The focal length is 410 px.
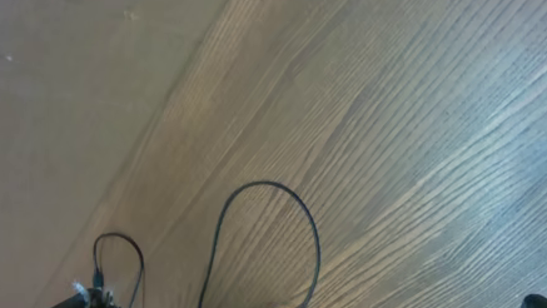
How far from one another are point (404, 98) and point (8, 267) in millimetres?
796

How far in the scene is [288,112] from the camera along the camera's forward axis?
1.734 feet

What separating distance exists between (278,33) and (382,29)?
14.9 centimetres

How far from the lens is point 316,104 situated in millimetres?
502

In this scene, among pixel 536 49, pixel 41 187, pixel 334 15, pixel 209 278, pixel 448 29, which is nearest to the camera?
pixel 536 49

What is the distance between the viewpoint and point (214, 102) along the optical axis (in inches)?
24.12

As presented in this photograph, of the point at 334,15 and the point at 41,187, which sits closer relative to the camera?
the point at 334,15

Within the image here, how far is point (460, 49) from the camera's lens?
393 millimetres

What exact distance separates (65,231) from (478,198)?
0.751m

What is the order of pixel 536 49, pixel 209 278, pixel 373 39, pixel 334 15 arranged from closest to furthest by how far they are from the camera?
1. pixel 536 49
2. pixel 373 39
3. pixel 334 15
4. pixel 209 278

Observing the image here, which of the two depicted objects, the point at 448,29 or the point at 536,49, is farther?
the point at 448,29

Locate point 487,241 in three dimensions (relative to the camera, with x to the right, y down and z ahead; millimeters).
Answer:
(209, 85, 373)

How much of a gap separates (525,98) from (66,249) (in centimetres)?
86.7

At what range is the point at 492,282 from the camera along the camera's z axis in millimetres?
370

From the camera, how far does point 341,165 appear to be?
0.479 meters

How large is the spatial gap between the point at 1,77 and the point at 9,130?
9.2 cm

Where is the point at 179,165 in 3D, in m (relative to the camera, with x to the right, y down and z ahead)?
(-0.145, 0.019, 0.662)

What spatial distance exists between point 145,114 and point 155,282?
279mm

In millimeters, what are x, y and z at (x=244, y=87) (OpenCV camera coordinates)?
(-38, -93, 577)

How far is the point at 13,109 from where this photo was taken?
1.865 feet

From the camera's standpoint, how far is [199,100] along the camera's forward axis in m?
0.634

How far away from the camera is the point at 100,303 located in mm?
90
